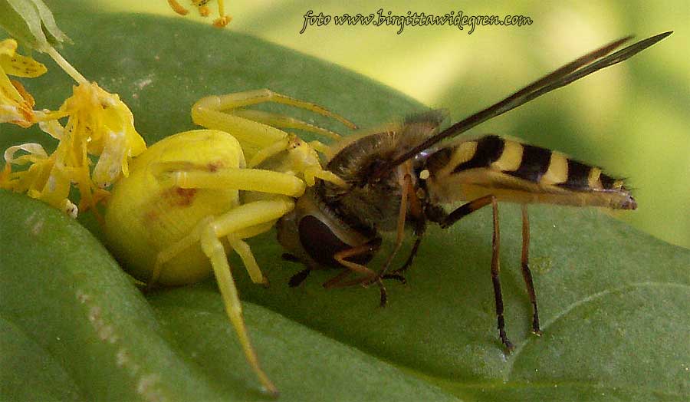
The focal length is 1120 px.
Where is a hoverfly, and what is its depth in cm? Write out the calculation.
Pixel: (437, 179)
Edges: (280, 243), (667, 34)
Size in pixels = √((667 - 280)² + (243 - 34)²) = 440 px
Real size ≈ 1.4 cm
Depth = focal length · real size / size in pixels = 1120 · 1.4 / 440 = 3.6 cm
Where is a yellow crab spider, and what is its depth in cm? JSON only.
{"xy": [212, 199], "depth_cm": 3.4}
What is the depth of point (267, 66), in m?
0.040
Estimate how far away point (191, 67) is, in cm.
4.0
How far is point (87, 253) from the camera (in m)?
0.031
